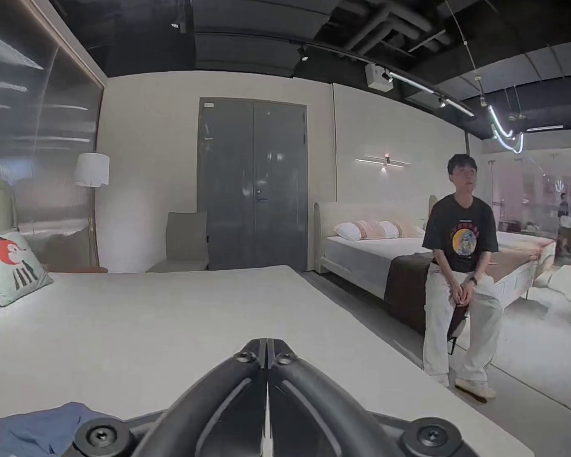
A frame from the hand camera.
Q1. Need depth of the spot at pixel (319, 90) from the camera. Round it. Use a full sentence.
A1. The photo places the spot at pixel (319, 90) at a depth of 3.1 metres.

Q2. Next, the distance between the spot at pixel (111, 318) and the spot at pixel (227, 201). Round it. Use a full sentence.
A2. In the real scene, the spot at pixel (111, 318) and the spot at pixel (227, 201) are separated by 2.3 metres, point to point.

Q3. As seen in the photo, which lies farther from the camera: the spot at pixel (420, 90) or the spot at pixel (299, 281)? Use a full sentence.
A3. Comparing the spot at pixel (299, 281) and the spot at pixel (420, 90), the more distant object is the spot at pixel (420, 90).

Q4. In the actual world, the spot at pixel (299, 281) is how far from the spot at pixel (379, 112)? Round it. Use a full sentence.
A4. The distance from the spot at pixel (299, 281) to the spot at pixel (379, 112) is 3.4 metres.

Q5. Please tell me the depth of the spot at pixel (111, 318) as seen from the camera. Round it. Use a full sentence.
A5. The distance between the lens and the spot at pixel (111, 318) is 0.6 metres.

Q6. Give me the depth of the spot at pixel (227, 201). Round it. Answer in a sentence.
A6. The distance between the camera and the spot at pixel (227, 201) comes out to 2.8 metres.

